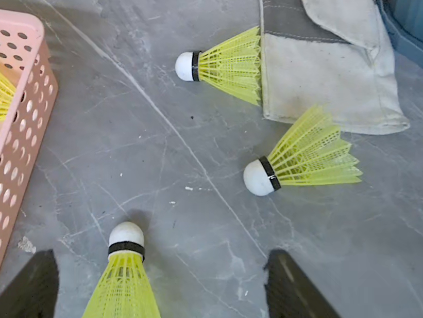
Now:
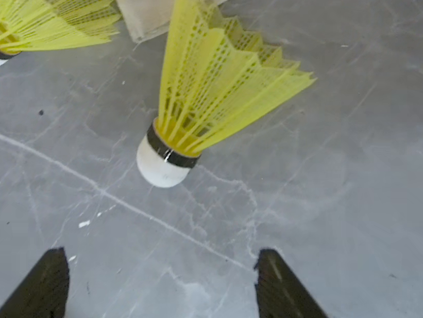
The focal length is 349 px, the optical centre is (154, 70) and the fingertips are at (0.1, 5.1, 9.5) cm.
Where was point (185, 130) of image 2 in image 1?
[287, 165]
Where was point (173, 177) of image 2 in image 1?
[266, 189]
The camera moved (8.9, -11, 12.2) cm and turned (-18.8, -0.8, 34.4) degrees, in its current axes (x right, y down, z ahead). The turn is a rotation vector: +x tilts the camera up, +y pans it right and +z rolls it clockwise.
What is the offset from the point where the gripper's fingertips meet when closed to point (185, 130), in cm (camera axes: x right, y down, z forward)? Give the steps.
Match in image 1: (287, 165)
Lens distortion: small
Corrected for the turn = (287, 165) rotated by (18.8, 0.8, -34.4) degrees = (290, -38)
Disparity in y = -38 - 130 = -168 px
Pixels from centre = -38 - 70 = -108 px
Depth = (focal length * move down - pixels from centre * move ahead) / disparity = (349 * (-11) - (-108) * 12.2) / (-168) = (-3839 - (-1317.6)) / (-168) = -2521.4 / (-168) = 15.0 cm
Right of the camera ~ 1.4 cm
Down from the camera ~ 2.4 cm
Offset = (right, down, depth) - fingertips = (1.4, 2.4, 15.0) - (0.1, 5.1, 9.5) = (1.3, -2.7, 5.5) cm
Between the fingers? no
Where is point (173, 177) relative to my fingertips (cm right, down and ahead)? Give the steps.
Match in image 1: (266, 189)
Lens distortion: small
Corrected for the turn = (266, 189) rotated by (18.8, 0.8, -34.4) degrees = (282, -6)
Disparity in y = -6 - 177 = -183 px
Pixels from centre = -6 - 70 = -76 px
Depth = (focal length * move down - pixels from centre * move ahead) / disparity = (349 * (-11) - (-76) * 12.2) / (-183) = (-3839 - (-927.2)) / (-183) = -2911.8 / (-183) = 15.9 cm
Right of the camera ~ 0.9 cm
Down from the camera ~ 4.5 cm
Offset = (right, down, depth) - fingertips = (0.9, 4.5, 15.9) - (0.1, 5.1, 9.5) = (0.8, -0.6, 6.4) cm
Between the fingers? no
